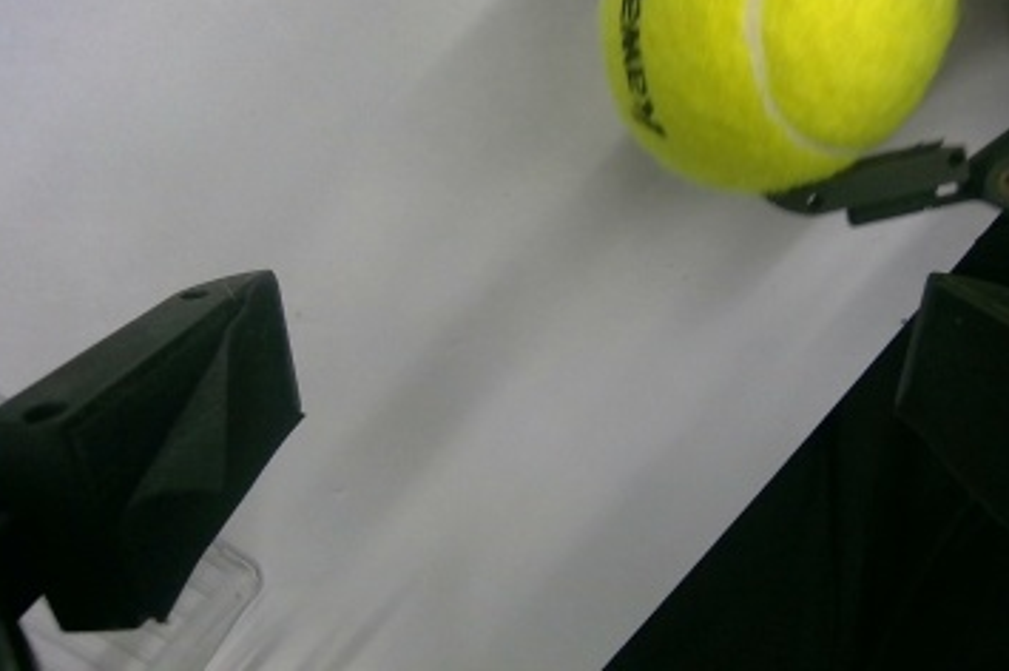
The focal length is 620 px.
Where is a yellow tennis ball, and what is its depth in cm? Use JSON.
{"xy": [768, 81], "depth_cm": 11.0}
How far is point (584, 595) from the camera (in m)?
0.217
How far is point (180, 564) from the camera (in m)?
0.064
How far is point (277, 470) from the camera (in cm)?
19.8
